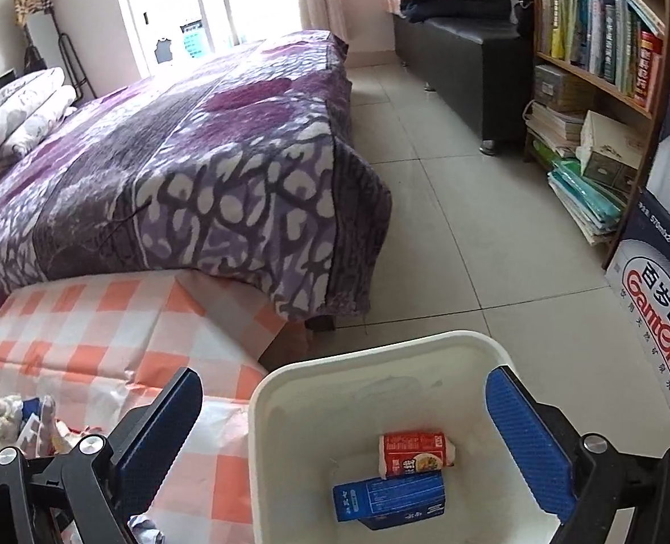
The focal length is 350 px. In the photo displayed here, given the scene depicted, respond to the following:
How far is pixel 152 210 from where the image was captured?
16.91 inches

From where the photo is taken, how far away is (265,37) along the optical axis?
1.986 m

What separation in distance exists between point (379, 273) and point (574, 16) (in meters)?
0.808

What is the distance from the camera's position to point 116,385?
0.985 ft

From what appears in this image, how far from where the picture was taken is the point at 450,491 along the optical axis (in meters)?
0.395

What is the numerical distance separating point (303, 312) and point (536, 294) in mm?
478

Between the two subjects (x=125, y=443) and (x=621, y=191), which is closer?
(x=125, y=443)

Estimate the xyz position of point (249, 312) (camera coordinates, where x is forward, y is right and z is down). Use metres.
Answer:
(0.486, -0.121, 0.057)

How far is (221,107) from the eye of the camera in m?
0.576

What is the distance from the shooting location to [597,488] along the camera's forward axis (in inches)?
1.81

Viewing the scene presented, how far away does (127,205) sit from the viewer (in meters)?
0.431

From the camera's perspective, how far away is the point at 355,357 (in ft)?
0.971

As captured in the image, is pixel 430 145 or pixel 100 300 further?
pixel 430 145

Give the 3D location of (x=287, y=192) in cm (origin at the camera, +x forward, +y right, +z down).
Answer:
(40.6, -5.6, -9.3)

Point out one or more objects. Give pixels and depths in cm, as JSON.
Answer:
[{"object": "red packet", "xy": [414, 452], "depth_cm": 40.0}, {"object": "blue carton", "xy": [392, 499], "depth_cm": 38.2}, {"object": "white bin", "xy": [265, 472], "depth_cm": 24.4}]

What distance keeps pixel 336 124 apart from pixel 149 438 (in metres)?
0.528

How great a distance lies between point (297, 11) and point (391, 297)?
84.24 inches

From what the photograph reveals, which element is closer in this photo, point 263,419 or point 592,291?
point 263,419
